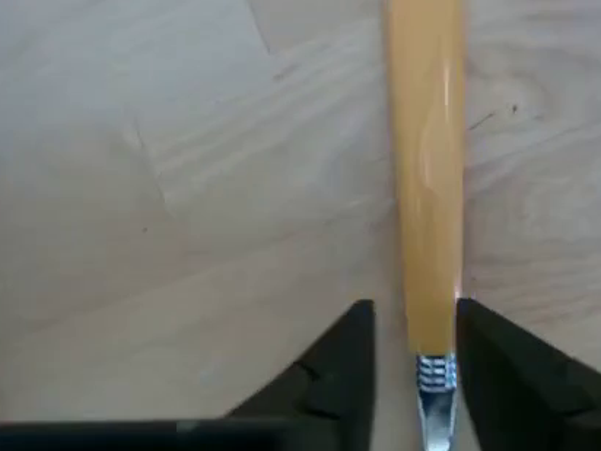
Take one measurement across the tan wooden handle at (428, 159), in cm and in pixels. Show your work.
Actual span ≈ 1.6 cm
Edges: (397, 161), (462, 157)
Span in pixels = √((462 − 397)² + (161 − 157)²) = 65 px
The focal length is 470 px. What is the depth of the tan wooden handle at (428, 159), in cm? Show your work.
Depth = focal length × actual span / span in pixels = 470 × 1.6 / 65 = 11.6 cm
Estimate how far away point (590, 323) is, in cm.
12.3
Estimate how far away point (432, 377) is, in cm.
11.9
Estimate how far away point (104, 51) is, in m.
0.124
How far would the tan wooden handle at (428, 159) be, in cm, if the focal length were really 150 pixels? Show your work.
Depth = focal length × actual span / span in pixels = 150 × 1.6 / 65 = 3.7 cm
